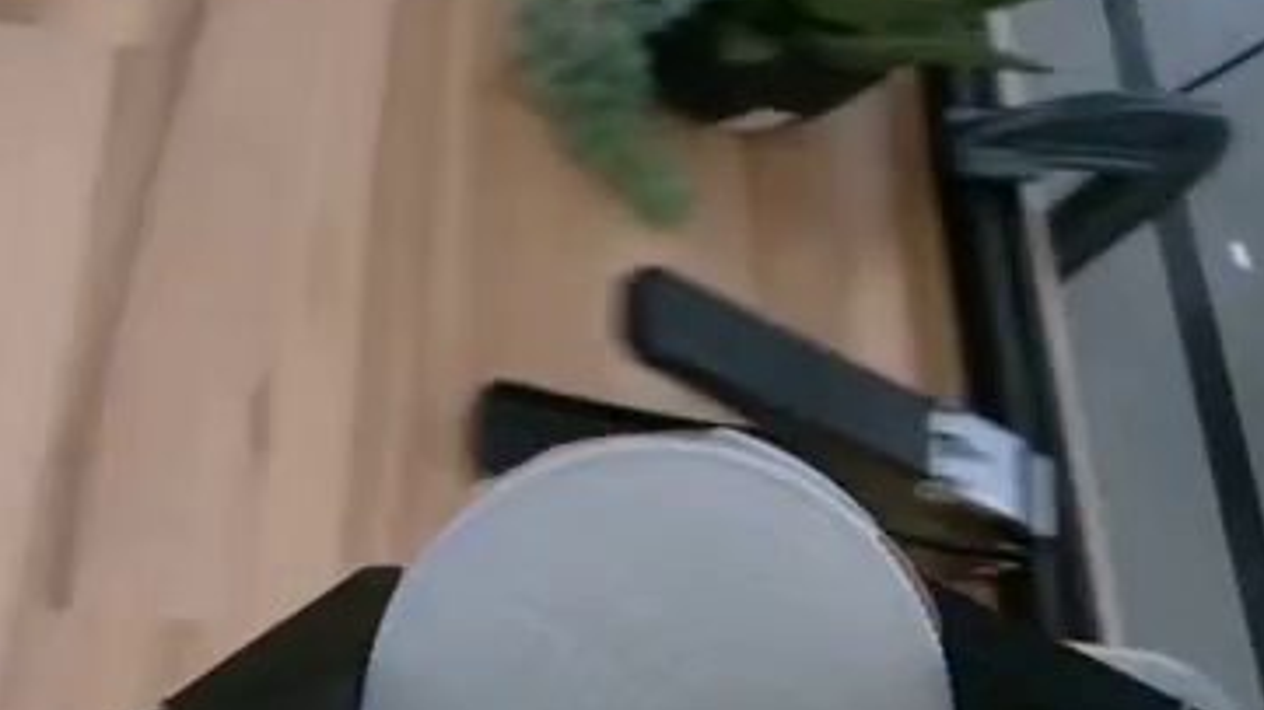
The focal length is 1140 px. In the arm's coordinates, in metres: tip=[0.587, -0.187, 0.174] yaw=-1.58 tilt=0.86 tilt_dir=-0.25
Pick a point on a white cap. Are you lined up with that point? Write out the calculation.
White cap: at (653, 620)
Where the gripper would land if it went straight down: (658, 609)
Error right in the image ≈ -0.009 m
Error up in the image ≈ -0.008 m
Image right, in the arm's axes = (cos(yaw), sin(yaw)) = (cos(-1.58), sin(-1.58)) = (-0.009, -1.000)
Image up, in the arm's axes = (-sin(yaw), cos(yaw)) = (1.000, -0.009)
Move = error right * image right + error up * image up = -0.009 * (-0.009, -1.000) + (-0.008) * (1.000, -0.009) = (-0.008, 0.009) m
Goal = tip + move = (0.587, -0.187) + (-0.008, 0.009) = (0.579, -0.178) m
Length of the move = sqrt((-0.008)^2 + 0.009^2) = 0.012 m
Lined up (within 0.02 m)? 0.012 < 0.02, so yes
